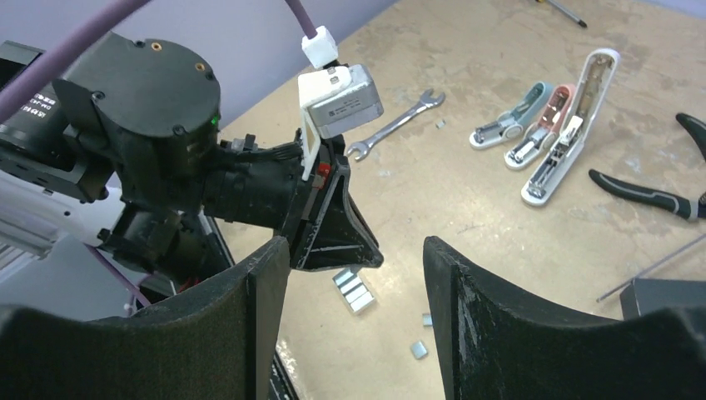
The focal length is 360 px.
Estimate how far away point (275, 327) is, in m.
0.124
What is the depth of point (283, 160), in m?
0.261
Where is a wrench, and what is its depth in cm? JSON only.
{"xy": [427, 103], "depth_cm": 54.9}
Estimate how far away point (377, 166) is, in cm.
52.5
